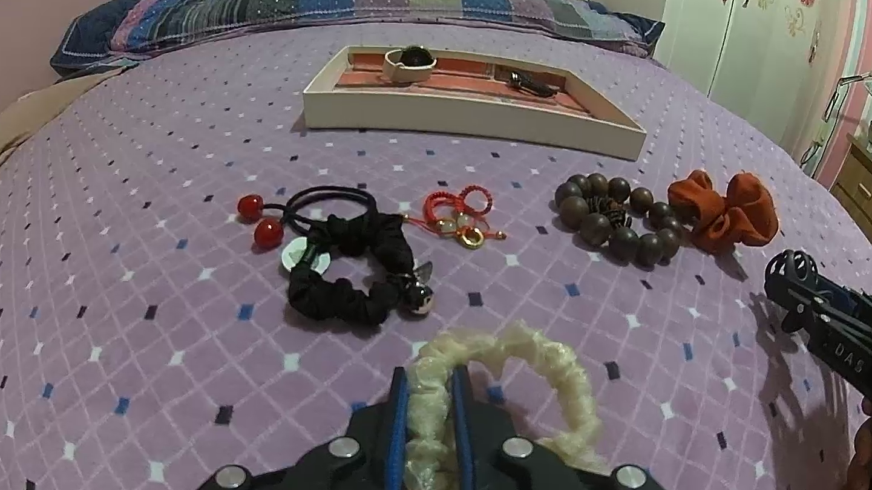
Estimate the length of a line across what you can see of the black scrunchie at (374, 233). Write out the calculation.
True size ~ 5.5 cm
Edges: (290, 271), (405, 239)
Size in pixels = sqrt((405 - 290)**2 + (271 - 239)**2) = 119 px
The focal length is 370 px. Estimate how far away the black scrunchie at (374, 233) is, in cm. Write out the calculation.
Distance = focal length * true size / size in pixels = 370 * 5.5 / 119 = 17.1 cm
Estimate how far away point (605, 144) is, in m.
0.32
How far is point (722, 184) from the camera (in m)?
0.33
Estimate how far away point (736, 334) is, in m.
0.17
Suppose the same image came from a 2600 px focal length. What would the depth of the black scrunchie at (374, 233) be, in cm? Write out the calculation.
Distance = focal length * true size / size in pixels = 2600 * 5.5 / 119 = 120.2 cm
